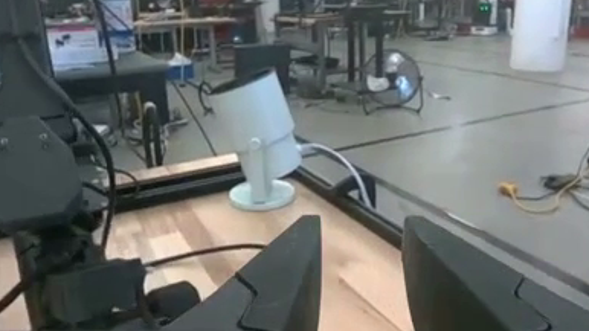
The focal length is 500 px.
the spot at (37, 66) z-depth - 0.435 metres
the spot at (263, 25) range from camera - 5.277 metres
greater camera distance (the spot at (17, 89), the spot at (41, 290)) - The spot at (17, 89)
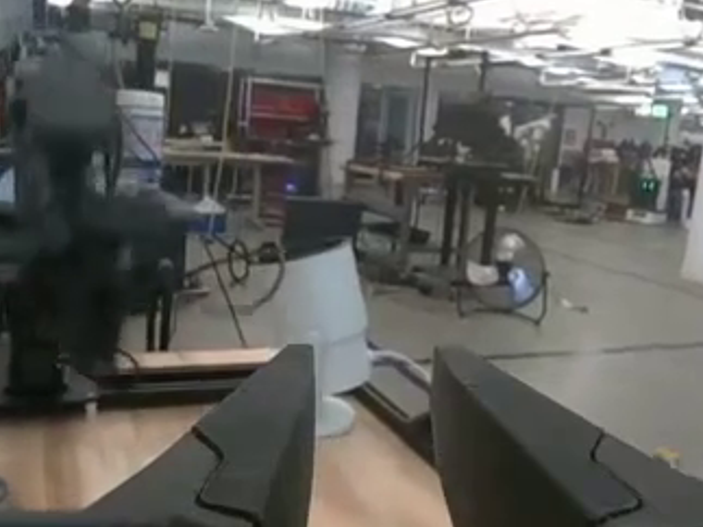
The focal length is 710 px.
the spot at (606, 464) z-depth - 0.070 metres
the spot at (667, 432) range from camera - 3.076 metres
greater camera distance (the spot at (29, 447), the spot at (569, 186)) - The spot at (569, 186)
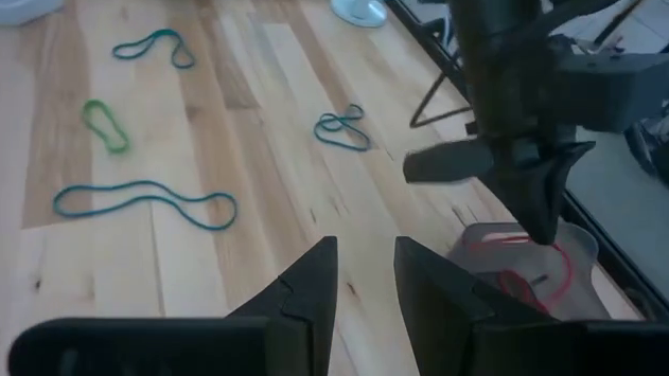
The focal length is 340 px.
the spot at (244, 143) z-depth - 0.368 metres
the spot at (347, 90) range from camera - 0.470 metres
greater camera distance (the spot at (178, 76), the spot at (649, 107)) - The spot at (178, 76)
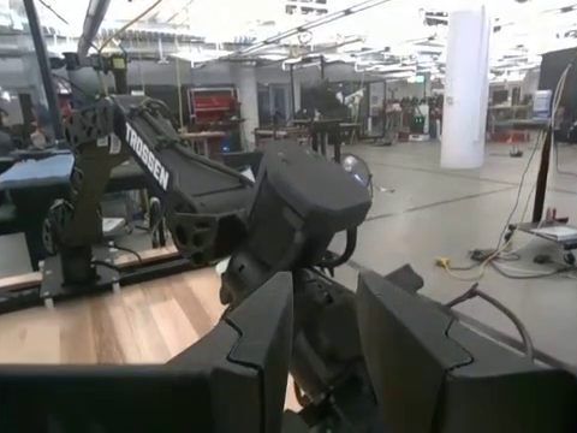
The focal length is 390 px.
the spot at (142, 55) z-depth - 4.717 metres
the spot at (474, 126) range from camera - 4.858 metres
